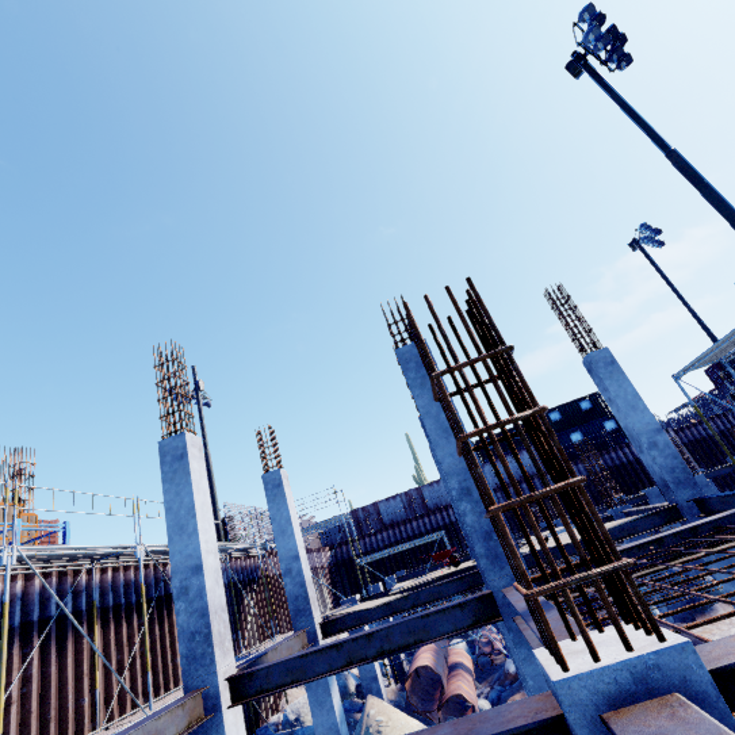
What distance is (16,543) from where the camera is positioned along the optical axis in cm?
1255

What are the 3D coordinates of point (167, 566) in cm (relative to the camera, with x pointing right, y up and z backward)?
(-724, -715, -1548)

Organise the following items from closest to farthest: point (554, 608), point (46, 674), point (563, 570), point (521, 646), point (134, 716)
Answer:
point (563, 570) < point (554, 608) < point (521, 646) < point (46, 674) < point (134, 716)

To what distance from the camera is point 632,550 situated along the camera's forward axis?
6642 millimetres

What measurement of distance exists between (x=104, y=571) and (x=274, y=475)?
5.81 metres

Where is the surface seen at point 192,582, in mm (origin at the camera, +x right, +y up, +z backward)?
(-2986, -3652, -7350)

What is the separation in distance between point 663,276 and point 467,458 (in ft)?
108

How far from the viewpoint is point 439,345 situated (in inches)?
126

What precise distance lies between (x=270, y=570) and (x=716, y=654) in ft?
80.3

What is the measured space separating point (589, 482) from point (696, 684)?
118 ft

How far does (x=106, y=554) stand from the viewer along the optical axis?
1198cm

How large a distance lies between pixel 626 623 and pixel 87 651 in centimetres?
1406

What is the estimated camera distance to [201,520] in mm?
7846

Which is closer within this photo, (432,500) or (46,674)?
(46,674)

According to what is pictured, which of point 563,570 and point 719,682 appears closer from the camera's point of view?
point 719,682

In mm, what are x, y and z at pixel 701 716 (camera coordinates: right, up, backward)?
(1196, -1256, -1683)

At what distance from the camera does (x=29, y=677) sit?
9690mm

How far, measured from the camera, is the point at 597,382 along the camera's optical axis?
1253 cm

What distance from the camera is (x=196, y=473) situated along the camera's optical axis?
8282mm

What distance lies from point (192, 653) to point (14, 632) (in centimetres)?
605

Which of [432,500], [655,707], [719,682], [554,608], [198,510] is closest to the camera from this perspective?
[655,707]

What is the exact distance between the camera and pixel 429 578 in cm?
1270

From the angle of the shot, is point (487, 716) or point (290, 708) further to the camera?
point (290, 708)
